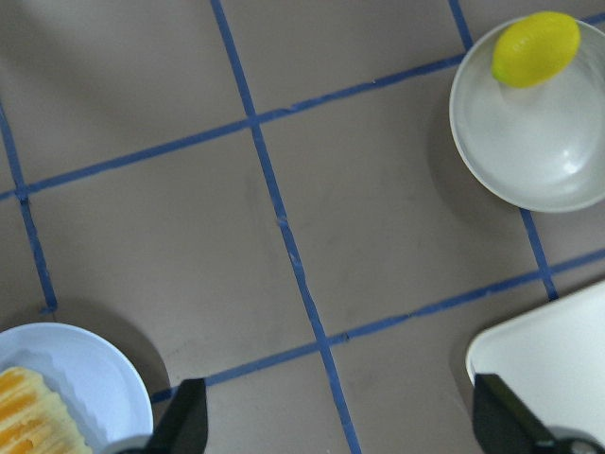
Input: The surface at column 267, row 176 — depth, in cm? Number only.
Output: 44.7
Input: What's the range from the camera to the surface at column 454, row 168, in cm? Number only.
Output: 45.1
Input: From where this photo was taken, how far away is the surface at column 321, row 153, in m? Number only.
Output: 0.449
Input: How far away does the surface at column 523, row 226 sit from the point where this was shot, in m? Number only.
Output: 0.450
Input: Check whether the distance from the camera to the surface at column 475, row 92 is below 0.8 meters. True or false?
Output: true
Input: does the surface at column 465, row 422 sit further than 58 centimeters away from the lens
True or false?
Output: false
